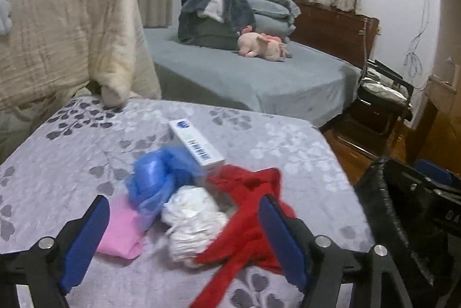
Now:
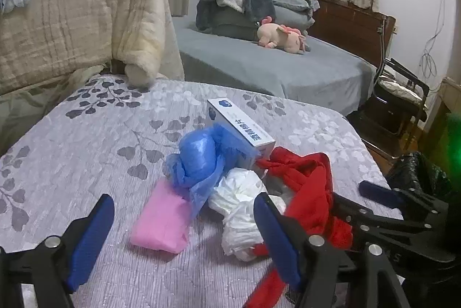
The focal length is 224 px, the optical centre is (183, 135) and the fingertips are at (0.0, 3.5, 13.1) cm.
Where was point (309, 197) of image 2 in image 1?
[250, 212]
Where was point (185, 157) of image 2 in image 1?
[137, 177]
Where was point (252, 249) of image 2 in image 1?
[194, 257]
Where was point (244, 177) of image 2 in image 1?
[190, 194]
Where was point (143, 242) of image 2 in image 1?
[105, 249]
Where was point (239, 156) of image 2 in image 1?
[189, 175]
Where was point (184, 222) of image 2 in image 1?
[137, 233]
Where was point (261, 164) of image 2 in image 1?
[211, 180]
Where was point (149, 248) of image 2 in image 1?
[109, 254]
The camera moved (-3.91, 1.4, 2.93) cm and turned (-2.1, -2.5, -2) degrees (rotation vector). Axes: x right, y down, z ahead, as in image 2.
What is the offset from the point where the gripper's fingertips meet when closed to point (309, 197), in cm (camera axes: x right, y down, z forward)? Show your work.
In image 1: (250, 212)
Lens distortion: too large to triangulate
Estimated depth ~ 15.7 cm
Right of the camera ~ 10.3 cm
Down from the camera ~ 5.0 cm
From the fingertips = (right, down, depth) - fingertips = (10.3, 5.0, 15.7) - (0.0, 3.5, 13.1) = (10.3, 1.5, 2.6) cm
Between the fingers? no
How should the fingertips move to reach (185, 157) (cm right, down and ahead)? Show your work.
In image 1: (137, 177)
Lens distortion: small
Corrected for the turn = (137, 177) rotated by (2.1, 2.5, 2) degrees = (146, 167)
Parallax in x = 146 - 185 = -39 px
Pixels from centre = 146 - 183 = -37 px
Depth = (focal length * move right - pixels from centre * move ahead) / parallax = (224 * (-3.91) - (-37) * 2.93) / (-39) = (-875.84 - (-108.41)) / (-39) = -767.43 / (-39) = 19.7 cm
Right of the camera = (x - centre x) * depth / focal length = (185 - 183) * 19.7 / 224 = 0.2 cm
Down from the camera = (y - centre y) * depth / focal length = (157 - 135) * 19.7 / 224 = 1.9 cm
From the fingertips = (right, down, depth) - fingertips = (0.2, 1.9, 19.7) - (0.0, 3.5, 13.1) = (0.2, -1.6, 6.6) cm
Between the fingers? no
